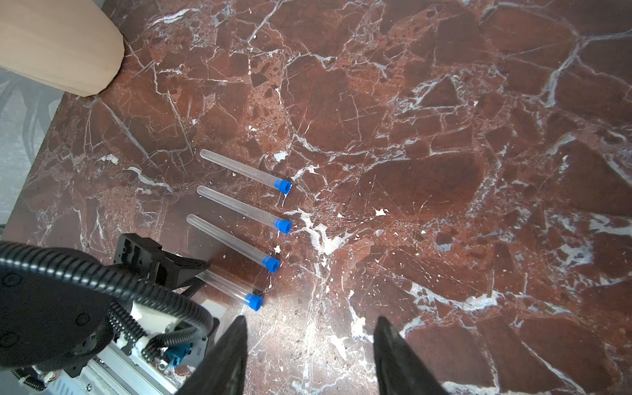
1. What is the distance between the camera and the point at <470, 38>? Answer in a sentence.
Along the camera's viewing axis, the point at <470, 38> is 281mm out.
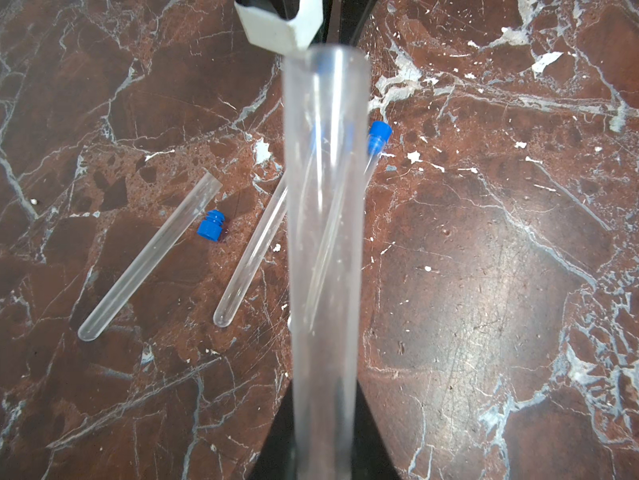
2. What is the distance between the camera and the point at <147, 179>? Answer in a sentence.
Along the camera's viewing axis, the point at <147, 179> is 232mm out.
